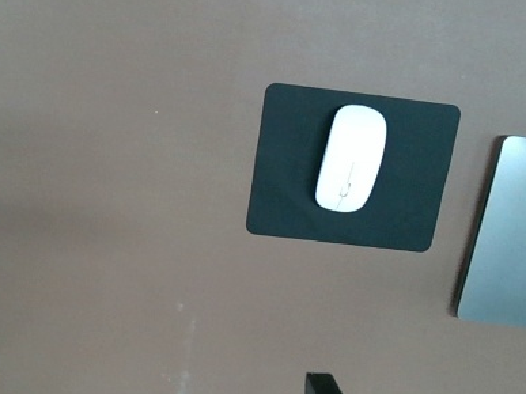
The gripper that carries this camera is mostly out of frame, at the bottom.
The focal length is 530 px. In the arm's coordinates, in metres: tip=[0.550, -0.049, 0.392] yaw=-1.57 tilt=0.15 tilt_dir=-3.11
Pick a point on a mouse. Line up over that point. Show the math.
Mouse: at (351, 158)
Going straight down, the gripper lands at: (173, 154)
Gap right in the image ≈ 0.183 m
Gap up in the image ≈ -0.005 m
Image right, in the arm's axes = (cos(yaw), sin(yaw)) = (cos(-1.57), sin(-1.57)) = (0.001, -1.000)
Image up, in the arm's axes = (-sin(yaw), cos(yaw)) = (1.000, 0.001)
Move = gap right * image right + gap up * image up = 0.183 * (0.001, -1.000) + (-0.005) * (1.000, 0.001) = (-0.005, -0.183) m
Goal = tip + move = (0.550, -0.049) + (-0.005, -0.183) = (0.545, -0.232) m
Length of the move = sqrt((-0.005)^2 + (-0.183)^2) = 0.183 m
Already lined up (within 0.02 m)? 0.183 >= 0.02, so no
